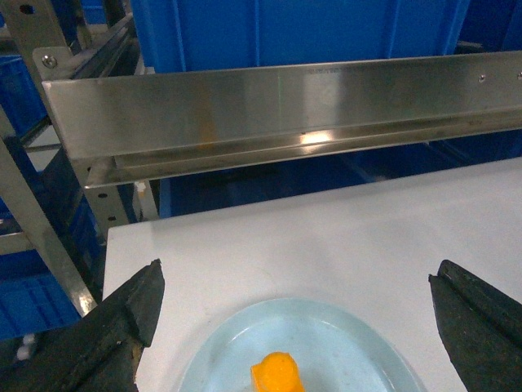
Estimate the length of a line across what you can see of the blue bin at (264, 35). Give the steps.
Real span ≈ 31.9 cm
Edges: (139, 35), (457, 35)
Apparent span = 457 − 139 = 318 px
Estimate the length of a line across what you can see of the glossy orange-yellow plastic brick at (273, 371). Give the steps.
Real span ≈ 3.3 cm
Edges: (251, 371), (298, 371)
Apparent span = 298 − 251 = 47 px
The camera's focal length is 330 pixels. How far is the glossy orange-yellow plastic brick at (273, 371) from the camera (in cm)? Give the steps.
Depth = focal length × real span / apparent span = 330 × 3.3 / 47 = 23.2 cm
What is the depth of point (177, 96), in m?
0.290
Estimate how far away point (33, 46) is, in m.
0.349
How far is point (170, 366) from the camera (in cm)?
27.3
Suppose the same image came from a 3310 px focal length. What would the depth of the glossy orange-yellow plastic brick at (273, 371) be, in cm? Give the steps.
Depth = focal length × real span / apparent span = 3310 × 3.3 / 47 = 232.4 cm
